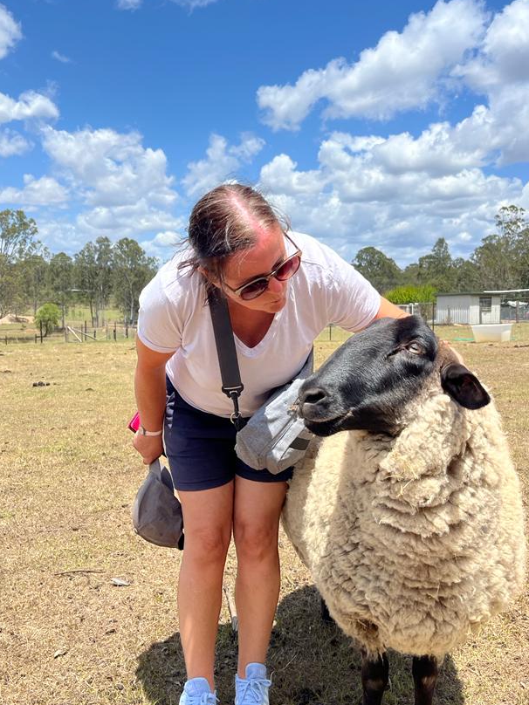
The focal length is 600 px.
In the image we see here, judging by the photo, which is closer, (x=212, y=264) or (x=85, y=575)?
(x=212, y=264)

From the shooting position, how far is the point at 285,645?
3498 mm

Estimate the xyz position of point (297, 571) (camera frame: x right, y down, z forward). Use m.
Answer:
(0.24, 1.60, 4.41)

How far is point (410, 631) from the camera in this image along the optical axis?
7.85 ft

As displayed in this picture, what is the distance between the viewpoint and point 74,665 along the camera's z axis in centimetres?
326

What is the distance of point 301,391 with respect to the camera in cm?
229

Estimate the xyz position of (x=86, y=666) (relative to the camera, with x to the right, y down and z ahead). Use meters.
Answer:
(-0.96, 1.69, 3.26)

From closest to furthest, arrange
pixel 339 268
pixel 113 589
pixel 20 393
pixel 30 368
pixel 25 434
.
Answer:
pixel 339 268, pixel 113 589, pixel 25 434, pixel 20 393, pixel 30 368

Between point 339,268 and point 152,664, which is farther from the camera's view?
point 152,664

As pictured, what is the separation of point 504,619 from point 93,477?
4480mm

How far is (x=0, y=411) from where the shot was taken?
418 inches

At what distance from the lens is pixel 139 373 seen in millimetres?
2700

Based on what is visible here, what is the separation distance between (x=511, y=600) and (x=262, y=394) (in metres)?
1.37

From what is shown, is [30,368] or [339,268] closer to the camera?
[339,268]

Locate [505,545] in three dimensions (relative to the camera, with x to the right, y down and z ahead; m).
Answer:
(1.01, 0.81, 2.57)

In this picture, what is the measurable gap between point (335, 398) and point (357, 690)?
179 cm

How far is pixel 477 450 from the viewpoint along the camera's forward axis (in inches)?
96.5

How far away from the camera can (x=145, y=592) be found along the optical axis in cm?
403

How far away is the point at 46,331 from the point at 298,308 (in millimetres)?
45197

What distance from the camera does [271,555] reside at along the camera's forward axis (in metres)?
2.90

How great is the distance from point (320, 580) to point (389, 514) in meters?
0.49

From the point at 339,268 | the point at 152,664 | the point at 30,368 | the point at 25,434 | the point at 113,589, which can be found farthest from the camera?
the point at 30,368

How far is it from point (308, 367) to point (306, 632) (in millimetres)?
1732
